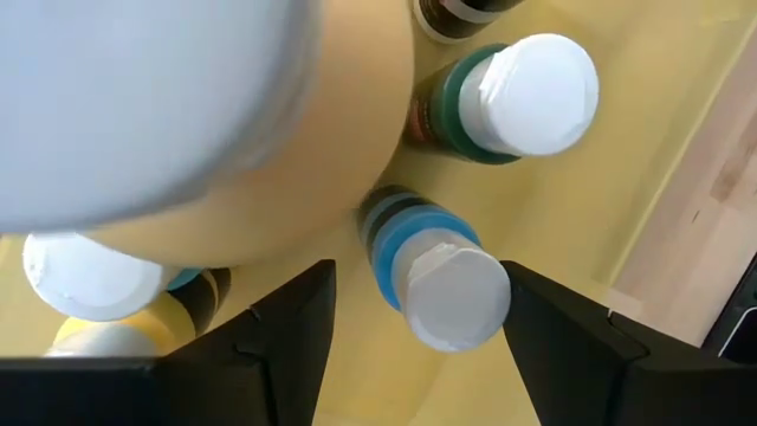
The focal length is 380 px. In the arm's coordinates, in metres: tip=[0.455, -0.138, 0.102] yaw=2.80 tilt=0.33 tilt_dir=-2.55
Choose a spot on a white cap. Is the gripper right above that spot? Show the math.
White cap: pixel (444, 295)
Going straight down, the gripper lands at: (416, 282)
Offset right in the image ≈ 0.000 m
Offset up in the image ≈ 0.003 m
Image right, in the arm's axes = (cos(yaw), sin(yaw)) = (cos(2.80), sin(2.80)) = (-0.942, 0.335)
Image up, in the arm's axes = (-sin(yaw), cos(yaw)) = (-0.335, -0.942)
Move = offset right × image right + offset up × image up = 0.000 × (-0.942, 0.335) + 0.003 × (-0.335, -0.942) = (-0.001, -0.003) m
Goal = tip + move = (0.455, -0.138) + (-0.001, -0.003) = (0.454, -0.141) m
Distance to move = √((-0.001)² + (-0.003)²) = 0.003 m
Lined up (within 0.02 m)? 0.003 < 0.02, so yes
